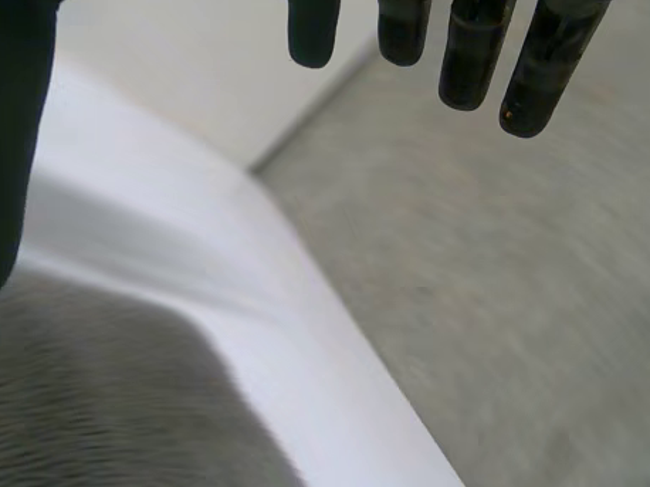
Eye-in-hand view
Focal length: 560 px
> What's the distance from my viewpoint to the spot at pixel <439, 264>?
72.1 centimetres.
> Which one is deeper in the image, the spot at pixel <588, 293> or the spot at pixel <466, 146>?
The spot at pixel <466, 146>.
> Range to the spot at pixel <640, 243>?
61.1 centimetres.
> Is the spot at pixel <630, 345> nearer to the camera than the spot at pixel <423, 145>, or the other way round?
The spot at pixel <630, 345>.
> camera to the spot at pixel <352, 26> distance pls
82.8 centimetres.
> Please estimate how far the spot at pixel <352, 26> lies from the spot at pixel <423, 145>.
21.0 centimetres.
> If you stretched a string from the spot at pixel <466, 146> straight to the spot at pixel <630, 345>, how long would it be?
31.2 centimetres.
